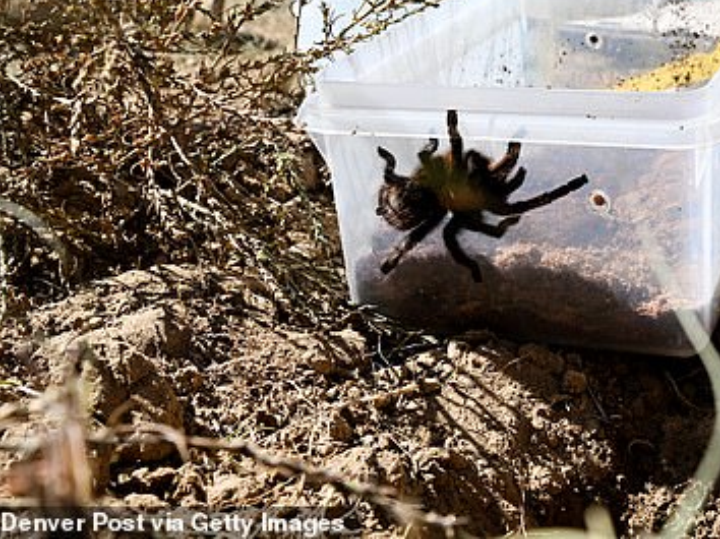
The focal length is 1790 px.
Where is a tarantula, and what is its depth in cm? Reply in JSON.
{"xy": [456, 196], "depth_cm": 74.4}
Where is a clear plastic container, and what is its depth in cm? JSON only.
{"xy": [580, 139], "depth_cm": 73.0}
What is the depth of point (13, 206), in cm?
71.9
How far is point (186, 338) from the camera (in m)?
0.706
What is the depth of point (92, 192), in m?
0.766
